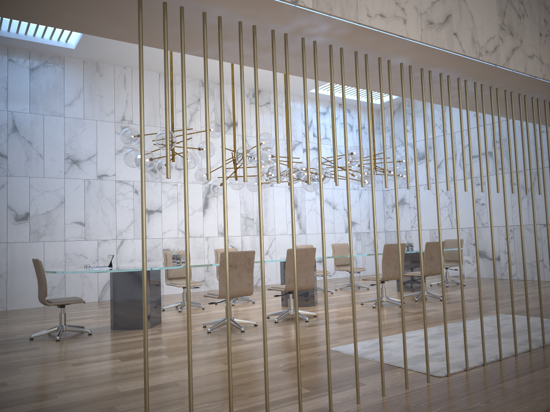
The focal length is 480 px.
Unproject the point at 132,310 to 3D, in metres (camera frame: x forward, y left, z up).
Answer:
(6.33, 1.89, -1.40)

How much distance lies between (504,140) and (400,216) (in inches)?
144

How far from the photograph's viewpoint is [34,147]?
9.25 metres

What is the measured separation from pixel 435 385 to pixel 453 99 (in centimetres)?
289

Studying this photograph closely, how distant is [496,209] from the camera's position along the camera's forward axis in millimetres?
11452

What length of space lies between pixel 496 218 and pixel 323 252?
9711 millimetres

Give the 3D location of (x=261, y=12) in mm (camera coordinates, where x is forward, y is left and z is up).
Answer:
(2903, 80, 1180)

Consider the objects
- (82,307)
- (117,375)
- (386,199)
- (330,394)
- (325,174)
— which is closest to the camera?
(330,394)

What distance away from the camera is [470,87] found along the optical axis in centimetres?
454

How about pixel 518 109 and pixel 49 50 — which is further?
pixel 49 50

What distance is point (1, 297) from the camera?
8751mm

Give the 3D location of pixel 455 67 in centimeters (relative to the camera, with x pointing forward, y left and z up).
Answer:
(399, -152, 116)

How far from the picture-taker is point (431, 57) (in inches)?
147

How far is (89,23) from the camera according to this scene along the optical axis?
9.74ft

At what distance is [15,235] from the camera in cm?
896

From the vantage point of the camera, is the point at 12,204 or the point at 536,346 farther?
the point at 12,204

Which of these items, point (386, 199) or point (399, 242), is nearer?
point (399, 242)

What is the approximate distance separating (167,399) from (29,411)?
92 centimetres

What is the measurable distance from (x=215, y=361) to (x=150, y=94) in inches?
302

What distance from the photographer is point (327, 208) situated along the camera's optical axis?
13238 mm

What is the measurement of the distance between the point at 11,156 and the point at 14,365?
5.65 meters

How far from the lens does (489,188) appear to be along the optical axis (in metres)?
4.22

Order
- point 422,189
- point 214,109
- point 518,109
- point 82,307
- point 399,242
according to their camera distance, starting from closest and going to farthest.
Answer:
1. point 399,242
2. point 518,109
3. point 82,307
4. point 214,109
5. point 422,189
